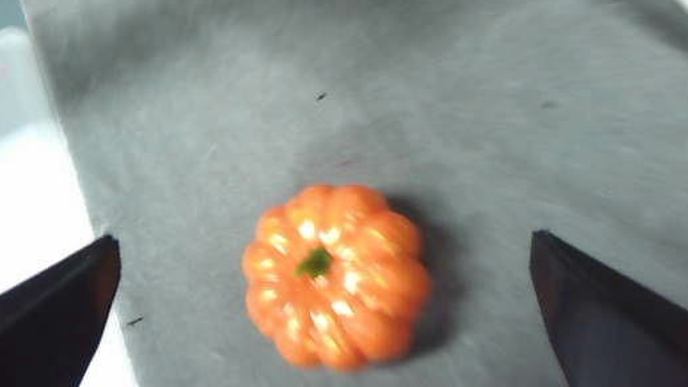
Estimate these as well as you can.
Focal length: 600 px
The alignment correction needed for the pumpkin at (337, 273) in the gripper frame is 0.005 m to the right and 0.088 m down.
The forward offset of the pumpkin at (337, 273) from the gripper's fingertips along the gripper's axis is 0.111 m.
